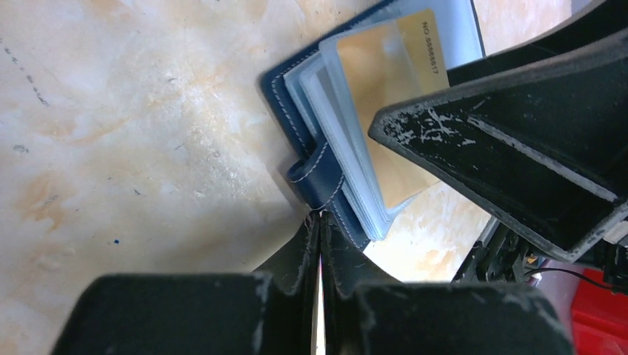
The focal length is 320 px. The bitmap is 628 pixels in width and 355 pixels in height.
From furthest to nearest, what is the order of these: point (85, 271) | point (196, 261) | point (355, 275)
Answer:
point (196, 261), point (85, 271), point (355, 275)

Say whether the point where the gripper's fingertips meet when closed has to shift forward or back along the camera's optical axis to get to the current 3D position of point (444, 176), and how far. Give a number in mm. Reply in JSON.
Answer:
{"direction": "back", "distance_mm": 31}

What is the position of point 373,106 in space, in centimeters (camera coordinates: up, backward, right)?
(3.2, -14.6, 2.5)

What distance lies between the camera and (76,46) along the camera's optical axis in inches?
3.55

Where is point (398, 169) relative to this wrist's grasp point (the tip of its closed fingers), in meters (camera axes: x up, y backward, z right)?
(0.023, -0.010, 0.040)

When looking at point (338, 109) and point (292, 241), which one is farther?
point (338, 109)

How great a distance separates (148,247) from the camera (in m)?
0.108

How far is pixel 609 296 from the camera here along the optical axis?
50.9cm

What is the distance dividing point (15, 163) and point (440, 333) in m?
0.109

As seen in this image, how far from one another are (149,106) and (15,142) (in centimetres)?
3.5

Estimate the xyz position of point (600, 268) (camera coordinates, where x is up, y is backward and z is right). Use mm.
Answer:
(-79, -274, 243)

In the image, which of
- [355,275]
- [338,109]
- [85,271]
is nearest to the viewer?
[355,275]

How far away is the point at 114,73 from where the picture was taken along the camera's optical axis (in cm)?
9.7

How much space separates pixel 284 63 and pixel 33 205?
0.097 meters

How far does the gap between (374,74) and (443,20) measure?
8.6 cm

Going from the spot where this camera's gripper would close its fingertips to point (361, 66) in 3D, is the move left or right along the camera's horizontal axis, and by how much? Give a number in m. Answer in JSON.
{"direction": "right", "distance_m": 0.019}

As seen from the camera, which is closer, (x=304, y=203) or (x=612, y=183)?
(x=612, y=183)

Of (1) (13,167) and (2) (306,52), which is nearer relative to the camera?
(1) (13,167)

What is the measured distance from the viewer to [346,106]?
141mm

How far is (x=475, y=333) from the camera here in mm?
29

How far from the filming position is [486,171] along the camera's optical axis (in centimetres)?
11.3

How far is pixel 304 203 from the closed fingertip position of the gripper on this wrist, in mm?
10

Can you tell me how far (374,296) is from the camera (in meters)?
0.032

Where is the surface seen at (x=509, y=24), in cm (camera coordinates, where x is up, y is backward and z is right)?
(13.4, -27.6, 16.6)

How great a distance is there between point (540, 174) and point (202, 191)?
0.386 ft

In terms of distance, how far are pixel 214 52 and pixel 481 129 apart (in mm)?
98

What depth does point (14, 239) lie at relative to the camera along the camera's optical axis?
0.086 meters
